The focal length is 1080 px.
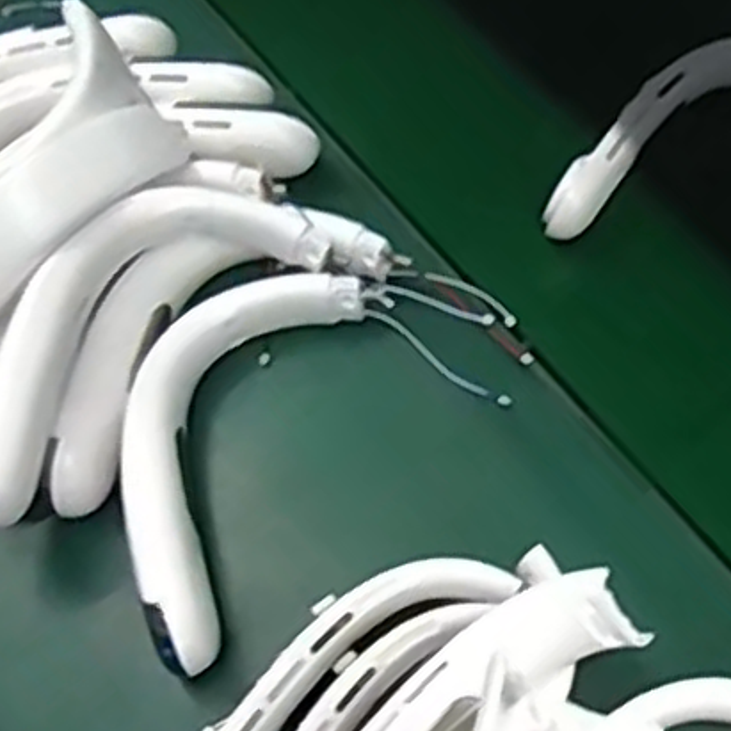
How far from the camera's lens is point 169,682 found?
1.844 feet

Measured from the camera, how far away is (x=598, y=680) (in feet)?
1.93

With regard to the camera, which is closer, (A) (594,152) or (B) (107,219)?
(B) (107,219)

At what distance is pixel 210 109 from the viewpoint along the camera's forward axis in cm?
64.6

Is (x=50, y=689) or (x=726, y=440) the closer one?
(x=50, y=689)

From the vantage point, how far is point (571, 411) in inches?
23.54

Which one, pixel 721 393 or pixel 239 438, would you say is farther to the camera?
pixel 721 393

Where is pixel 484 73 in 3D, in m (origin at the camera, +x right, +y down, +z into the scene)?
(0.099, -0.242, 0.894)

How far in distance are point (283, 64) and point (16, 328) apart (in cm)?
44.9

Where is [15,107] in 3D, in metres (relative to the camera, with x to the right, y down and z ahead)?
(-0.208, -0.154, 0.663)

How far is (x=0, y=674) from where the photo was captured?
570 mm

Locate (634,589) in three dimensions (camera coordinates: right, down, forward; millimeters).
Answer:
(151, 126, 597)

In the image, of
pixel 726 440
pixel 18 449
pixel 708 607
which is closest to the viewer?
pixel 18 449

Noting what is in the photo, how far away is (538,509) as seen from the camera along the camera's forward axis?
60.3 centimetres

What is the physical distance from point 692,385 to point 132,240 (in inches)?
19.64

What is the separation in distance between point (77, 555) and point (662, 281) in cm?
52.8

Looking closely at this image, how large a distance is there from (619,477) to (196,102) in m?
0.33

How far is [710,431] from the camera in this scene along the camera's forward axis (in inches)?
33.92

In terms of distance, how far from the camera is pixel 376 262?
619 mm

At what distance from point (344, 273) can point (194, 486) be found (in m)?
0.14

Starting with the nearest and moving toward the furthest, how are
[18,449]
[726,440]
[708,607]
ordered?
1. [18,449]
2. [708,607]
3. [726,440]

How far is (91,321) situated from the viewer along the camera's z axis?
0.58 meters

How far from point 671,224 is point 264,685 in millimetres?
552
